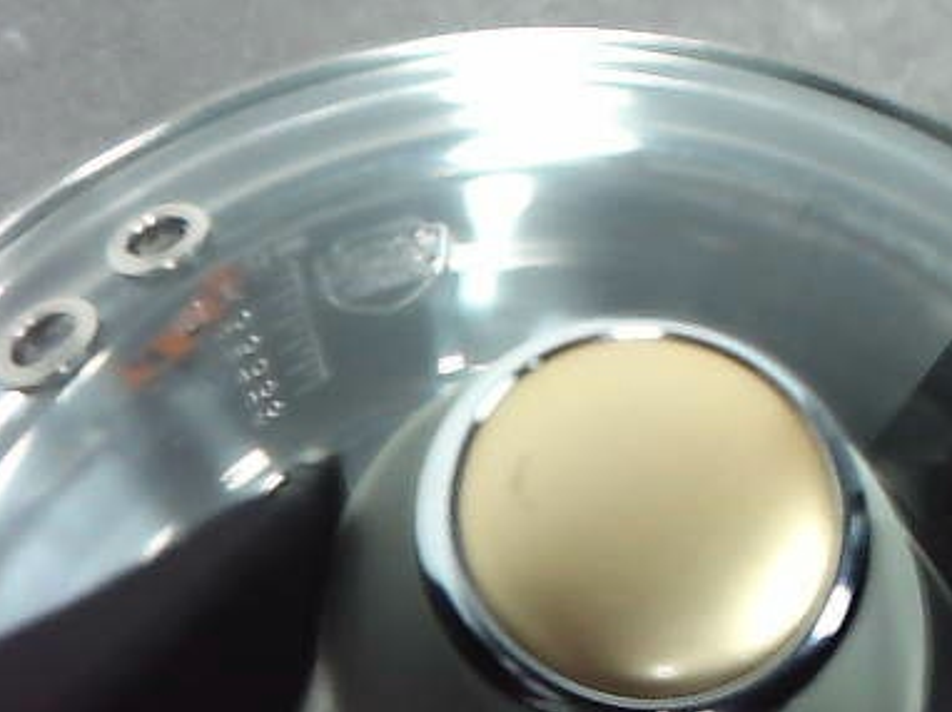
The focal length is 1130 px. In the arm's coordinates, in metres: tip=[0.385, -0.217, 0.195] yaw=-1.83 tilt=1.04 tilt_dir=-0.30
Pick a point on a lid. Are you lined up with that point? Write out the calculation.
Lid: pixel (569, 195)
Where the gripper would land if it went straight down: (636, 486)
Gap right in the picture ≈ -0.010 m
Gap up in the picture ≈ 0.083 m
Picture right, in the arm's axes = (cos(yaw), sin(yaw)) = (cos(-1.83), sin(-1.83)) = (-0.256, -0.967)
Picture up, in the arm's axes = (-sin(yaw), cos(yaw)) = (0.967, -0.256)
Move = gap right × picture right + gap up × picture up = -0.010 × (-0.256, -0.967) + 0.083 × (0.967, -0.256) = (0.083, -0.012) m
Target = tip + move = (0.385, -0.217) + (0.083, -0.012) = (0.468, -0.229) m
Length of the move = √(0.083² + (-0.012)²) = 0.084 m
Lined up (within 0.02 m)? 0.084 ≥ 0.02, so no
